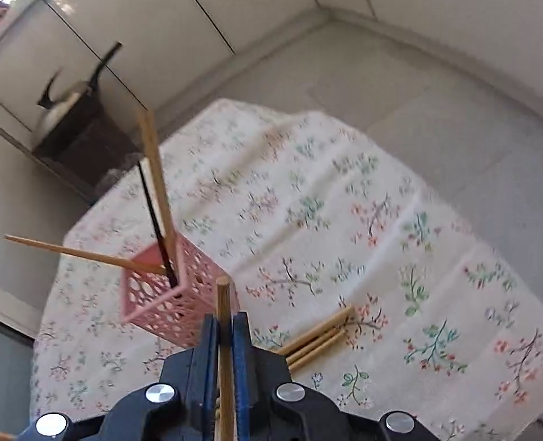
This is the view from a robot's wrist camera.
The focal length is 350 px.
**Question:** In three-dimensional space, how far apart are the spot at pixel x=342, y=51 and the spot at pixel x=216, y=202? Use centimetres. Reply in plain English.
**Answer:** The spot at pixel x=216, y=202 lies at a distance from the spot at pixel x=342, y=51 of about 87.7 centimeters.

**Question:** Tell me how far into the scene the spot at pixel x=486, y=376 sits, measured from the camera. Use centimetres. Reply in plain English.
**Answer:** The camera sees the spot at pixel x=486, y=376 at a depth of 20.9 centimeters.

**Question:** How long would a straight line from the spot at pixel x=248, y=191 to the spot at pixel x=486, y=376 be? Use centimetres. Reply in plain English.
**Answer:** The spot at pixel x=248, y=191 and the spot at pixel x=486, y=376 are 35.2 centimeters apart.

